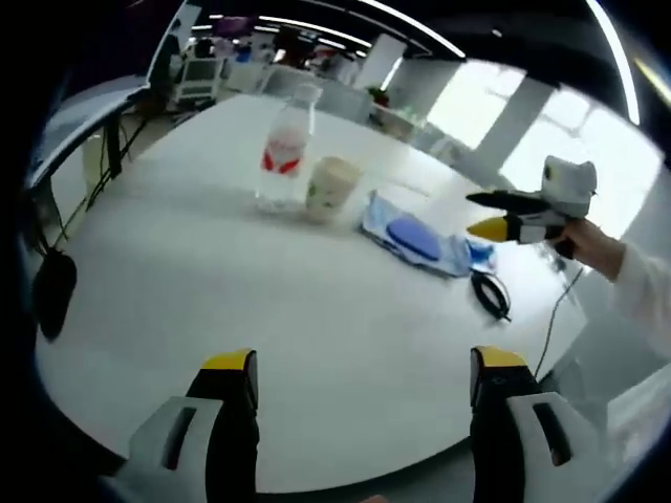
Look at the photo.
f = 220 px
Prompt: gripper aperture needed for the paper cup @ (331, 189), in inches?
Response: 2.2 in

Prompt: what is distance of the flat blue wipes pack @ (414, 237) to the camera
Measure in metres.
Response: It's roughly 0.386 m from the lens.

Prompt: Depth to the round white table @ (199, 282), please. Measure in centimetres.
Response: It's about 18.2 cm away.

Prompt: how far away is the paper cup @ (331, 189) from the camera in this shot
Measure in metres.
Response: Depth: 0.276 m.

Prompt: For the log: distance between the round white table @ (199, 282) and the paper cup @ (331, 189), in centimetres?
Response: ~19.3 cm

